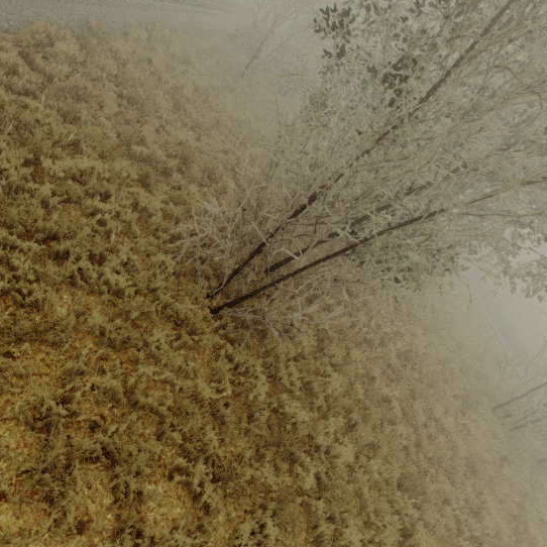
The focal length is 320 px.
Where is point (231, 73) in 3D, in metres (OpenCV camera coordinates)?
(-2.37, -11.30, 17.47)

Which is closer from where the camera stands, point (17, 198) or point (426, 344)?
point (17, 198)

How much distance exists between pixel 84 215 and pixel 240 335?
3967mm

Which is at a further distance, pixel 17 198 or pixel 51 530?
pixel 17 198

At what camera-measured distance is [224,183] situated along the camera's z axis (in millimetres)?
9783

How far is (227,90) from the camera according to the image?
54.3ft

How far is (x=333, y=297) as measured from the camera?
9.61 m

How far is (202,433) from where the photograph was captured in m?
5.47

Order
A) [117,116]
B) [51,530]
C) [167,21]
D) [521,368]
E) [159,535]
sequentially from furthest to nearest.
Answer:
[521,368] > [167,21] > [117,116] > [159,535] > [51,530]

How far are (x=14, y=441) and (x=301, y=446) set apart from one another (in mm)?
4530

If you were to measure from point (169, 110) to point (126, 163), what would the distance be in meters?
4.81

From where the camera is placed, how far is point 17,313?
465 cm

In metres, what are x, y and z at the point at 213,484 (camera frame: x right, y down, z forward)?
(-0.89, 3.08, 4.92)

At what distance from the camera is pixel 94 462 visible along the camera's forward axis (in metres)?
4.30

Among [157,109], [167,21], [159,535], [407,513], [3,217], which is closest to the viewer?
[159,535]

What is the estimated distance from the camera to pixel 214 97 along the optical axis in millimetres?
14290

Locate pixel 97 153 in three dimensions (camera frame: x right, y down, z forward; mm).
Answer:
(-4093, -2793, 7264)

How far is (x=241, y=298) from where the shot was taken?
22.1ft

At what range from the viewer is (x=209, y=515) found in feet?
15.3

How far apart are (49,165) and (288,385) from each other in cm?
635

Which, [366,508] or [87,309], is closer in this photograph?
[87,309]

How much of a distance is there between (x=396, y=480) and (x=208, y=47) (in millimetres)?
21295

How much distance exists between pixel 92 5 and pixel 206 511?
612 inches
